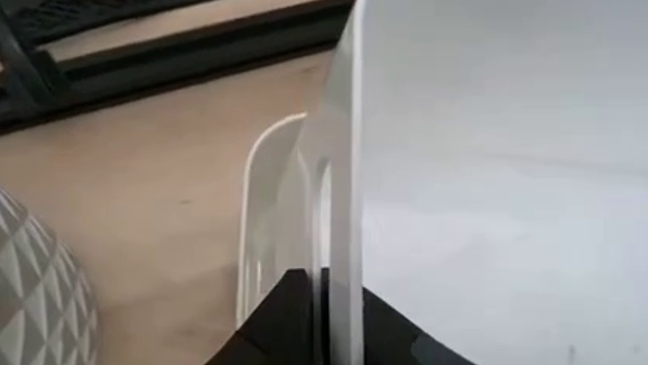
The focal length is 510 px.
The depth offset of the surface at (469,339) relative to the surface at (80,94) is -60mm.
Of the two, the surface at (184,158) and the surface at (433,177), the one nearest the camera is the surface at (433,177).
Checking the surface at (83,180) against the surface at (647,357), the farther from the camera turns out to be the surface at (83,180).
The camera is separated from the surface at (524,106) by 174mm.
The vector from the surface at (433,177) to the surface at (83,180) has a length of 160mm.
